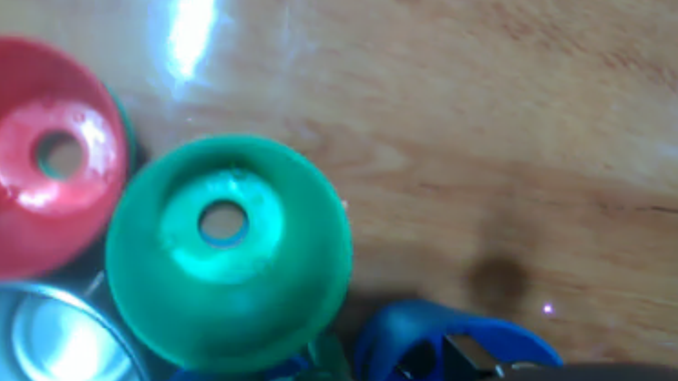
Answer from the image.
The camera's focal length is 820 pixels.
At what distance from the camera does the point at <487, 312> appear in centimeters? 40.1
What depth would a depth sensor at the camera report for the point at <328, 236> in centimeters? 29.0
Please report the distance between the lens and the point at <414, 318>. Measure in centimeters. 34.0
The point at <179, 161> and the point at <356, 46>: which of them is farther from the lens? point at <356, 46>
depth of the point at <279, 132>
Measure in centimeters. 38.2
Measure the point at <414, 318> to the point at <179, 161>, straight line. Measure in centimeters. 12.0
